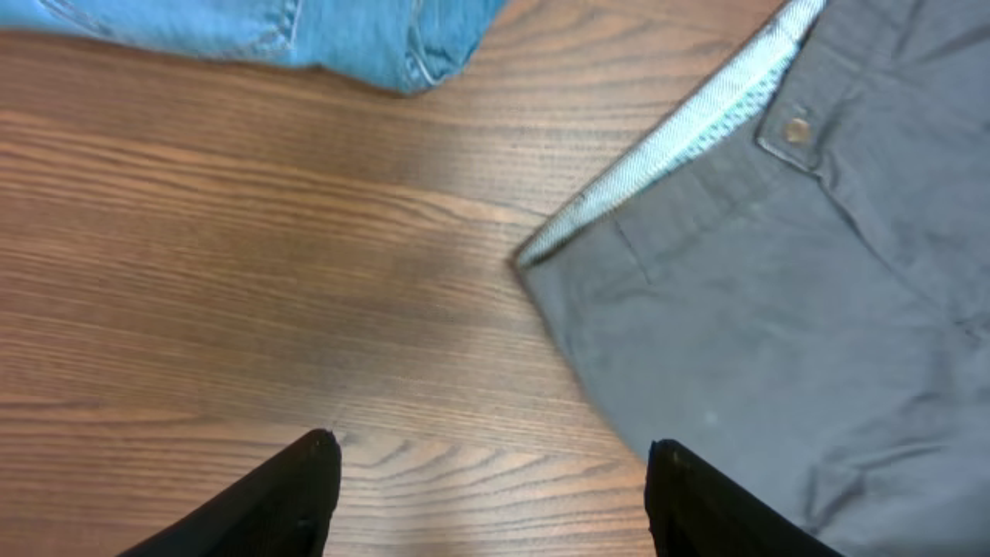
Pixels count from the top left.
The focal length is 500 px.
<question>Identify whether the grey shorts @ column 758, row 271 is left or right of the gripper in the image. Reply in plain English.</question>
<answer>Right, no doubt.</answer>
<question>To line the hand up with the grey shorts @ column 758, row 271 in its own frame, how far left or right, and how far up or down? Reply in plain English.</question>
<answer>Move the gripper 17.5 cm right and 7.0 cm down.</answer>
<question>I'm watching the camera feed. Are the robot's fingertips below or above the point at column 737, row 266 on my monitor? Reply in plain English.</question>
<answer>The robot's fingertips appear below the point at column 737, row 266 in the picture.</answer>
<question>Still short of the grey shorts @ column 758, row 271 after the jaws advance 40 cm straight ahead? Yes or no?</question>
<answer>No</answer>
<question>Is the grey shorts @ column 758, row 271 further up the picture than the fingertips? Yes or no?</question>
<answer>Yes.</answer>
